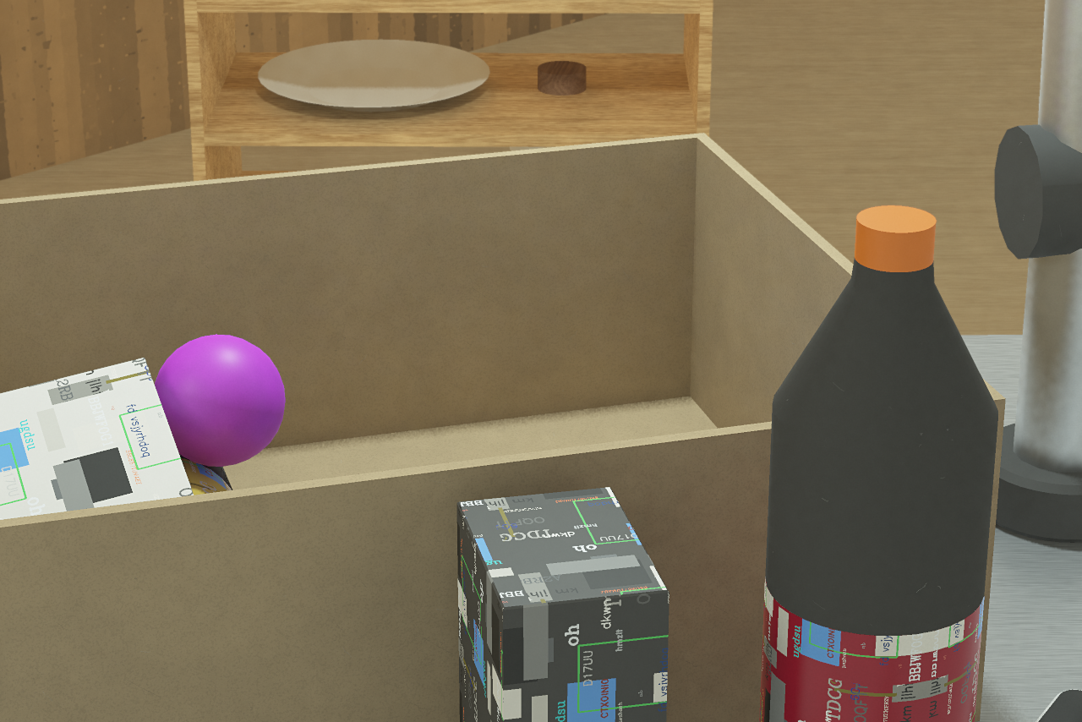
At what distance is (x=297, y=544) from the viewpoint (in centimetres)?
108.5

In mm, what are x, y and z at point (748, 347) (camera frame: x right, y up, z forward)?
(119, 8, 1461)

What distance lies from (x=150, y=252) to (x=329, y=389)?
13.8cm

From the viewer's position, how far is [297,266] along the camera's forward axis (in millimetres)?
1463

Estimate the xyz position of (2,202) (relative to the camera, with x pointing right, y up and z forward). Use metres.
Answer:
(-0.295, 0.087, 1.400)

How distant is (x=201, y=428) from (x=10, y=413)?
93mm

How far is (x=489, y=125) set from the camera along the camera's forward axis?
2.626m

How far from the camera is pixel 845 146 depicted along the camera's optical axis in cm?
435.9

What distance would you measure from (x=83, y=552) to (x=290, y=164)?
3247 millimetres

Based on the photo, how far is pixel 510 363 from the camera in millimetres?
1527

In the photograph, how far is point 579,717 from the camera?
101.3cm

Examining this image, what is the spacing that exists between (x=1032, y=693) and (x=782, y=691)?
0.270 metres

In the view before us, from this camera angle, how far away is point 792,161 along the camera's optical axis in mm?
4286

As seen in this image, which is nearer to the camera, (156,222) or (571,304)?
(156,222)

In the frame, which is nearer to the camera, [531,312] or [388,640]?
[388,640]

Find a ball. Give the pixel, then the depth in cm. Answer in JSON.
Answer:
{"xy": [221, 399], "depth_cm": 125.9}

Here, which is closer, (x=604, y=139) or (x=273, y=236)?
(x=273, y=236)

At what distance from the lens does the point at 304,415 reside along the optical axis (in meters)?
1.501
